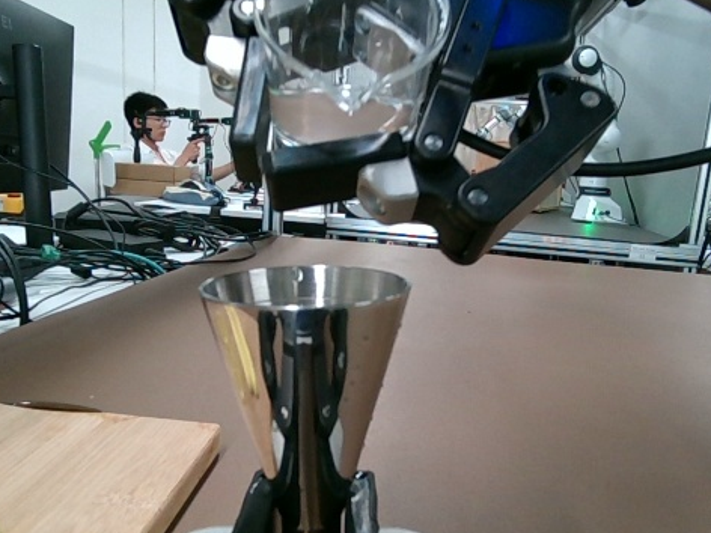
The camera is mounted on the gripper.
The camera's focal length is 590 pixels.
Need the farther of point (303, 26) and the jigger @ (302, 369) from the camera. point (303, 26)
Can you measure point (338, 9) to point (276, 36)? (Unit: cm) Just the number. 2.0
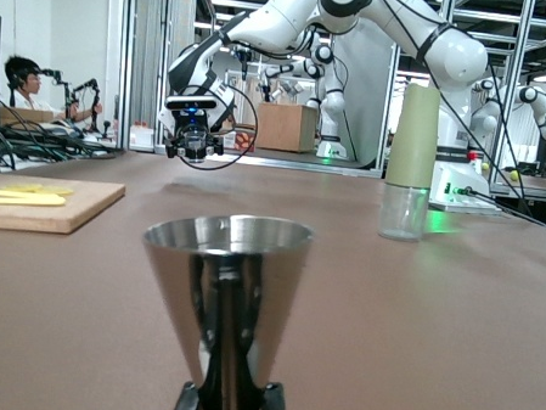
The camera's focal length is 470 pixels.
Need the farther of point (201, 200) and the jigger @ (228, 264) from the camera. point (201, 200)
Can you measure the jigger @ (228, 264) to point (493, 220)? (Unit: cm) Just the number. 107.5
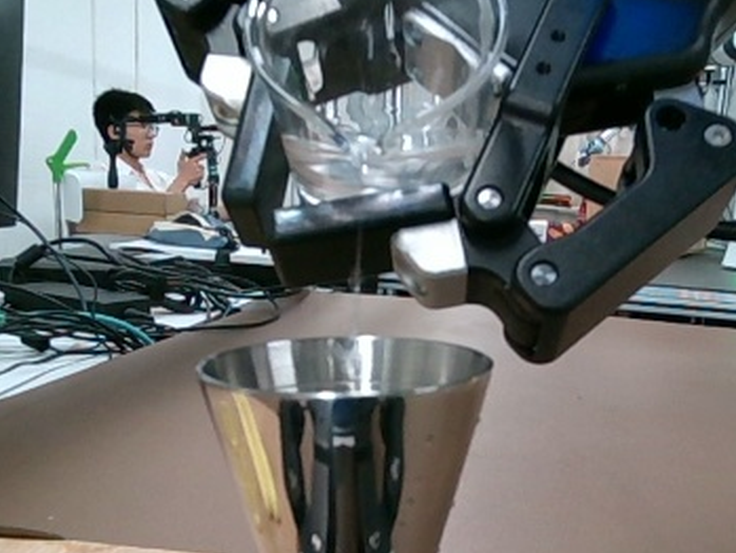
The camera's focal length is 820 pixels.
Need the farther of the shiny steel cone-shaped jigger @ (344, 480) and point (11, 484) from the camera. point (11, 484)
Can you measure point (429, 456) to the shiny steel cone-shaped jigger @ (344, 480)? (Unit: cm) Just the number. 1.3
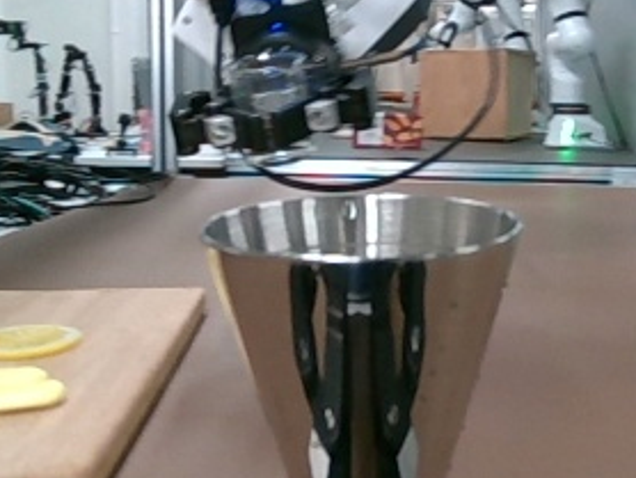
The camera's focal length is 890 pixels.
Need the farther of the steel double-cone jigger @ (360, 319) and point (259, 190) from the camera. point (259, 190)
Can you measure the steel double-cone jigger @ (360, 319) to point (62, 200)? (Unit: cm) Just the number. 136.1
